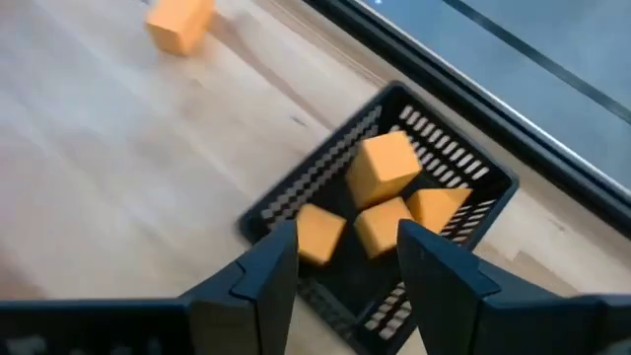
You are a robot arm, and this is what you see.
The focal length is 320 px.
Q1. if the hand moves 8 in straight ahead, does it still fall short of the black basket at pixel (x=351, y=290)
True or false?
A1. False.

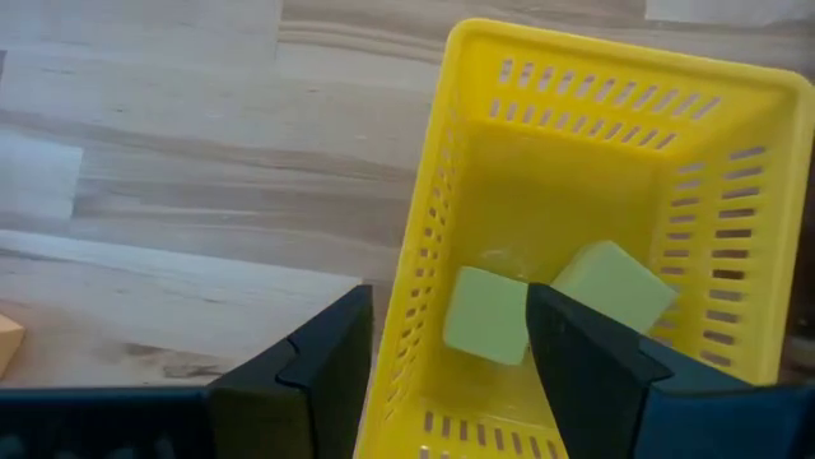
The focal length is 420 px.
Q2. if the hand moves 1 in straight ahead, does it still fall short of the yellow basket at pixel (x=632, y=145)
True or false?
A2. True.

